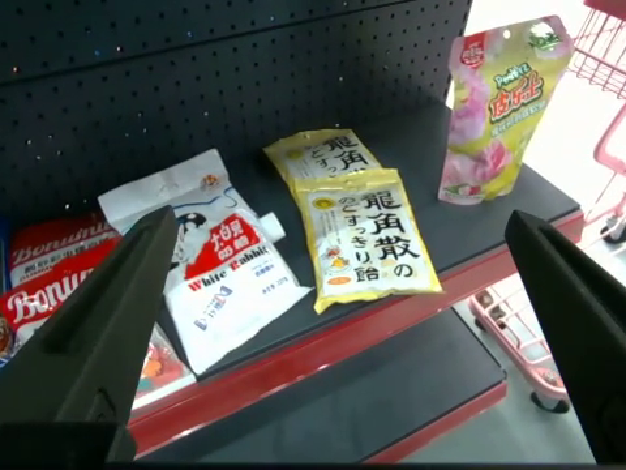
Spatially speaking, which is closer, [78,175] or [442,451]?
[78,175]

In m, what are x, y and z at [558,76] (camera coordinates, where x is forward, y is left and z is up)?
(0.495, -0.283, 0.182)

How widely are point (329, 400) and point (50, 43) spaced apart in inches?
26.01

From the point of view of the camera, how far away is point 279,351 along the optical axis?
1.339ft

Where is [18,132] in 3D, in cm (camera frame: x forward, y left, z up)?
(45.2, 31.2, 10.8)

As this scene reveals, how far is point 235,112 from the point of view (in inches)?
21.94

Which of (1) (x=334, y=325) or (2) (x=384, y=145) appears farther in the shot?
(2) (x=384, y=145)

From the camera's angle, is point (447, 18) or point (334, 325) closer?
point (334, 325)

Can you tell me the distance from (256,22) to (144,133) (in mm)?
186

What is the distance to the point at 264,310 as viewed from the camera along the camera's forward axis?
41.6 centimetres

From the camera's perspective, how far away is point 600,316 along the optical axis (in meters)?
0.084

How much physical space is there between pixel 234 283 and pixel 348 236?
0.439ft

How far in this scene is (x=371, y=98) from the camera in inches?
25.35

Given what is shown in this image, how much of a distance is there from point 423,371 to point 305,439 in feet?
0.824

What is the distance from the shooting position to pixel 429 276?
1.447 ft

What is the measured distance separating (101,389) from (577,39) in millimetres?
687

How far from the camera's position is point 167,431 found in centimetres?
38.0

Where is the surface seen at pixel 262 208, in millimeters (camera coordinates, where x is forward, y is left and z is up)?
(525, 62, 32)

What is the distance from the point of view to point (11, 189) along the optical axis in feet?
1.588

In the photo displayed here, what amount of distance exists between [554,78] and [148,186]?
47.4cm

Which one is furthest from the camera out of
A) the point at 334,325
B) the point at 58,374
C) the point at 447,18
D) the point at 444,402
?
the point at 444,402

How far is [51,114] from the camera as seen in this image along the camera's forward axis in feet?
1.495

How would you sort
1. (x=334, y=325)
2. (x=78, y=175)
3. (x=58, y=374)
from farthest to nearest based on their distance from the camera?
(x=78, y=175), (x=334, y=325), (x=58, y=374)
